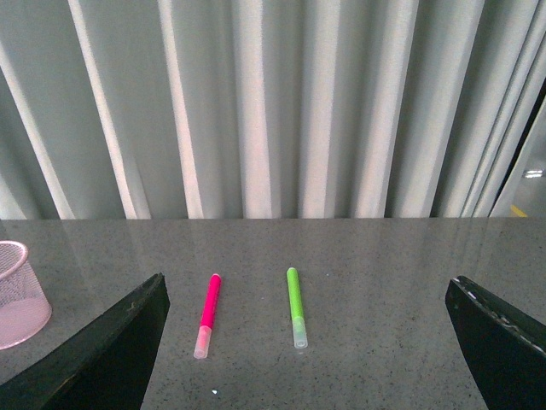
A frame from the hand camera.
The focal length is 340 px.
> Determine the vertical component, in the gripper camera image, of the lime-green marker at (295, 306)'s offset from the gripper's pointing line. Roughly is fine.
Down by 0.27 m.
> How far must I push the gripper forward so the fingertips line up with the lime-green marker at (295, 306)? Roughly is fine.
0.25 m.
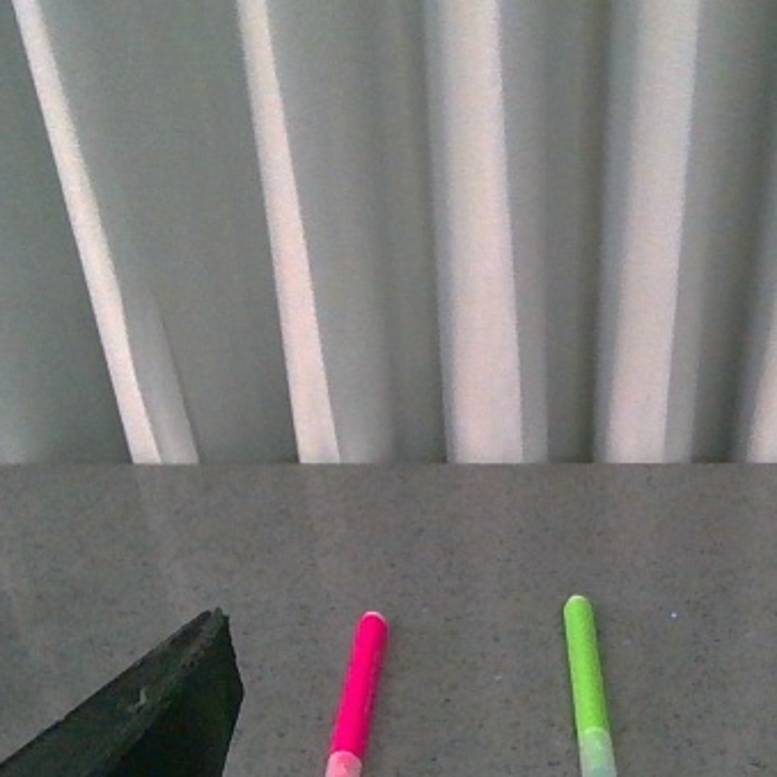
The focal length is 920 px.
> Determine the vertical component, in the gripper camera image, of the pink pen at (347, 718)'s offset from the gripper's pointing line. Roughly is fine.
Down by 0.27 m.
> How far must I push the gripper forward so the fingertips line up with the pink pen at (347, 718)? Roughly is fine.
0.23 m.
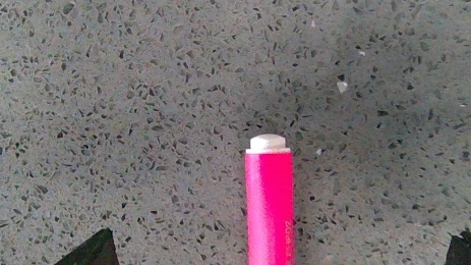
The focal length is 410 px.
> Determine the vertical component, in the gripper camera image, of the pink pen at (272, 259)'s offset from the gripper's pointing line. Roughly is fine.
Down by 0.03 m.
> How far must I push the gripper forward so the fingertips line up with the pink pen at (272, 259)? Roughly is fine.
0.02 m.
